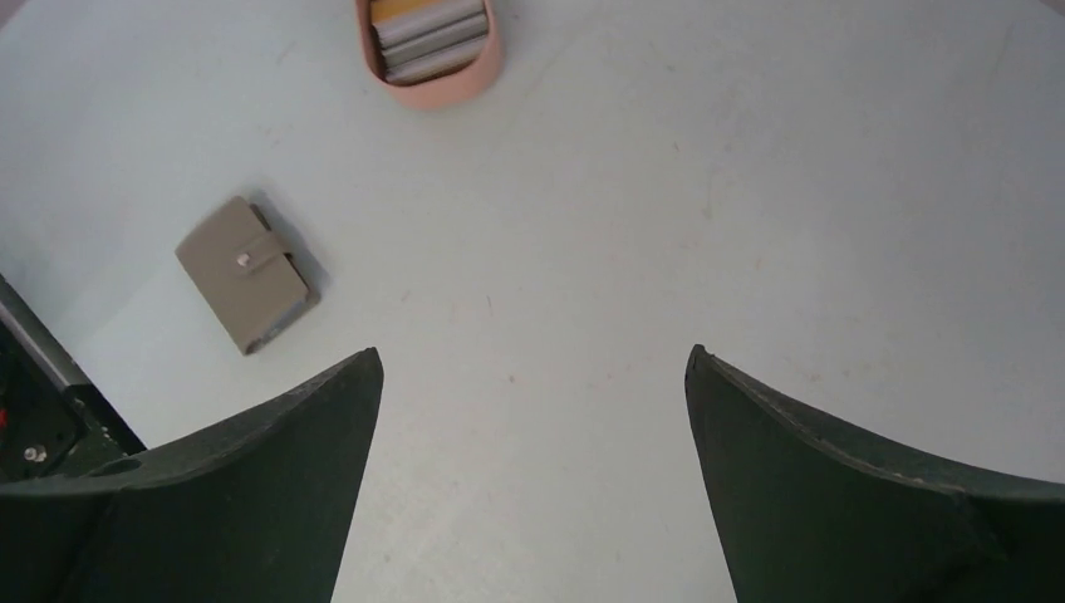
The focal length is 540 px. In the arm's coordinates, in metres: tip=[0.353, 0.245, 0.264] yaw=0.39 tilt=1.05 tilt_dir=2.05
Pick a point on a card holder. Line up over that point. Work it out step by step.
Card holder: pixel (234, 258)
Where the gripper would land: (581, 376)
Offset right in the picture ~ -0.267 m
Offset up in the picture ~ 0.090 m
Picture right, in the arm's axes = (cos(yaw), sin(yaw)) = (cos(0.39), sin(0.39)) = (0.925, 0.380)
Picture up, in the arm's axes = (-sin(yaw), cos(yaw)) = (-0.380, 0.925)
Move = offset right * picture right + offset up * picture up = -0.267 * (0.925, 0.380) + 0.090 * (-0.380, 0.925) = (-0.281, -0.018) m
Target = tip + move = (0.353, 0.245) + (-0.281, -0.018) = (0.072, 0.227) m
Length of the move = sqrt((-0.281)**2 + (-0.018)**2) = 0.282 m
Already lined up (within 0.02 m)? 0.282 >= 0.02, so no
